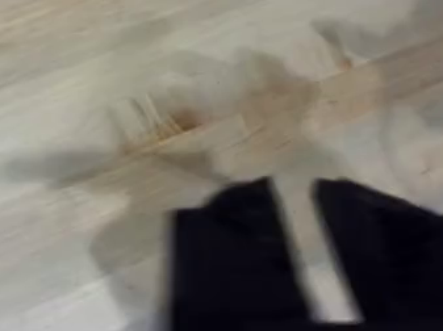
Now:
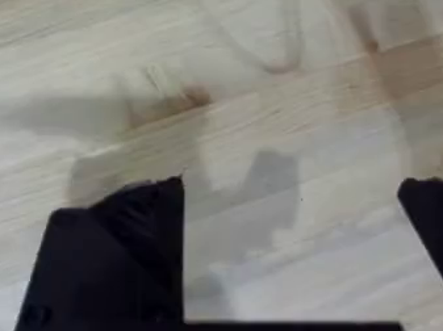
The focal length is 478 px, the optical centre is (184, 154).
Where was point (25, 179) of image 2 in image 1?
[28, 209]
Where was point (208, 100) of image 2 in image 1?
[195, 124]
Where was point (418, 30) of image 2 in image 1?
[388, 46]
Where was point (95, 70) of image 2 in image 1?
[88, 103]
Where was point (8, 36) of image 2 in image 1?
[6, 77]
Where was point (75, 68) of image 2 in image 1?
[69, 103]
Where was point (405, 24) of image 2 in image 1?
[376, 40]
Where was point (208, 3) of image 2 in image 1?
[189, 34]
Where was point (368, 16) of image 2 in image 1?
[340, 35]
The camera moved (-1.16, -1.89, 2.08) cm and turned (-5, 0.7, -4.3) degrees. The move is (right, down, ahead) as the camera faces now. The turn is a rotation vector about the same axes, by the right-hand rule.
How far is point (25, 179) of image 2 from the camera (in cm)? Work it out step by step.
Match in image 1: (28, 209)
Lens distortion: small
With the camera's turn undone = (28, 209) rotated by (5, -0.7, 4.3) degrees = (20, 155)
Disparity in y = 155 − 179 = -24 px
Pixels from centre = 155 − 154 = 1 px
Depth = (focal length × move down − pixels from centre × move ahead) ÷ disparity = (478 × (-1.89) − 1 × 2.08) ÷ (-24) = (-903.42 − 2.08) ÷ (-24) = -905.5 ÷ (-24) = 37.7 cm
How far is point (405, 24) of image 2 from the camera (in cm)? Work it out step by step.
Match in image 1: (376, 40)
Lens distortion: small
With the camera's turn undone = (376, 40) rotated by (5, -0.7, 4.3) degrees = (383, 11)
Disparity in x = 383 − 405 = -22 px
Pixels from centre = 383 − 184 = 199 px
Depth = (focal length × move right − pixels from centre × move ahead) ÷ disparity = (478 × (-1.16) − 199 × 2.08) ÷ (-22) = (-554.48 − 413.92) ÷ (-22) = -968.4 ÷ (-22) = 44.0 cm
